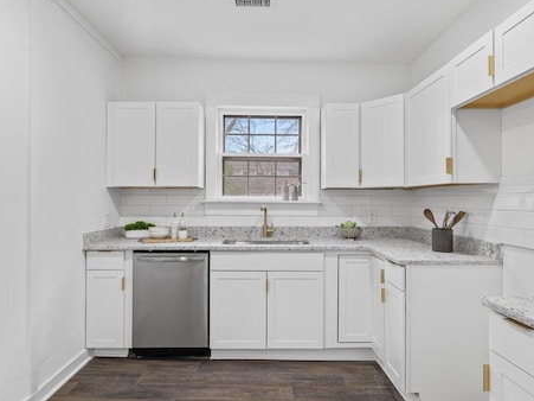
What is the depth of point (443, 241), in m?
2.912
